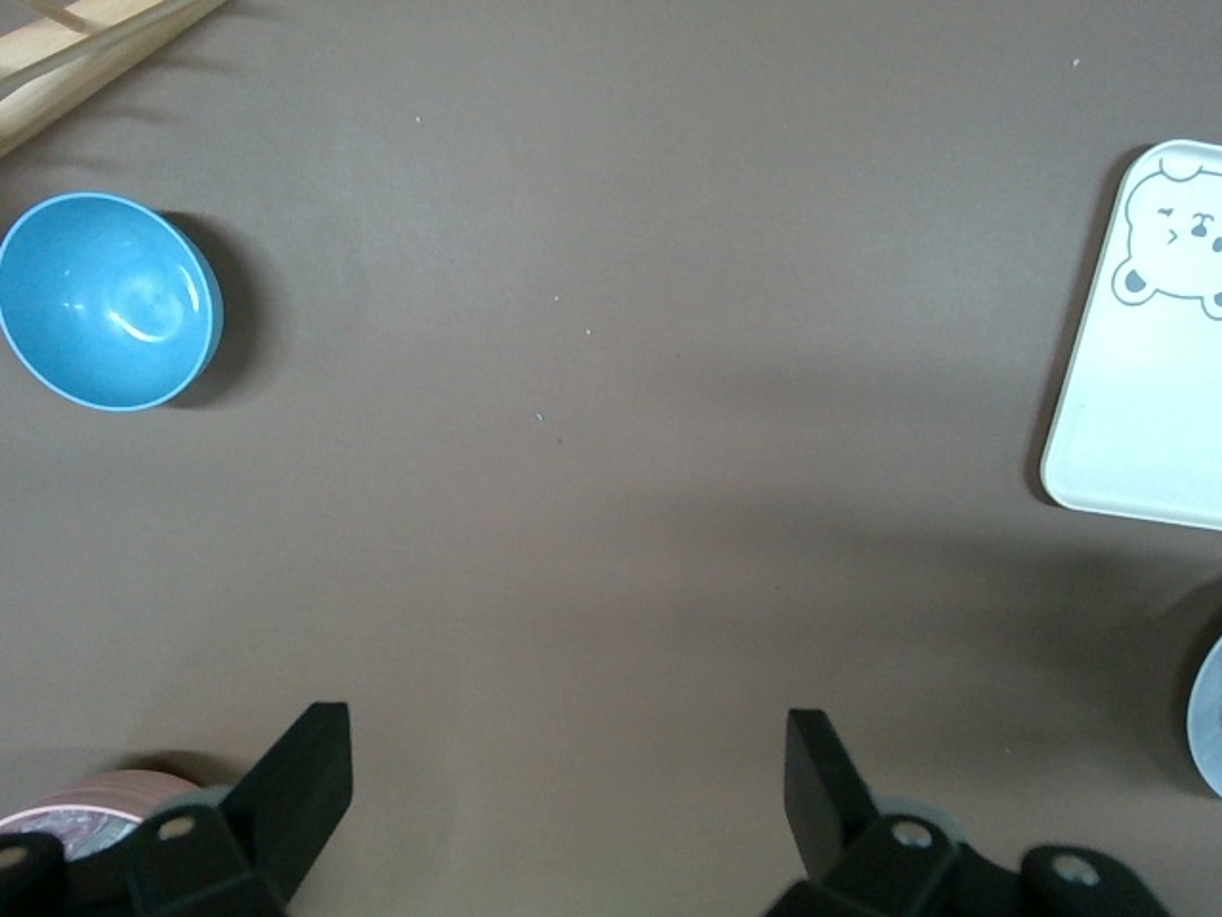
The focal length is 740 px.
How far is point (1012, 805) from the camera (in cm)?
62.9
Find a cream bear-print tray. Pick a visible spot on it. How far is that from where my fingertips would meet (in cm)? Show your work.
Where the fingertips would meet: pixel (570, 746), depth: about 16.4 cm
Cream bear-print tray: pixel (1135, 440), depth: about 56.0 cm
Forward = object depth - fingertip depth = 56.0 - 16.4 = 39.6 cm
Right of the fingertips: about 40.6 cm
Down from the fingertips: about -8.2 cm
Straight-line distance = sqrt(forward^2 + right^2 + down^2) = sqrt(39.6^2 + 40.6^2 + (-8.2)^2) = 57.3 cm
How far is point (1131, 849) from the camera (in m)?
0.643
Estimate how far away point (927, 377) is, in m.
0.547
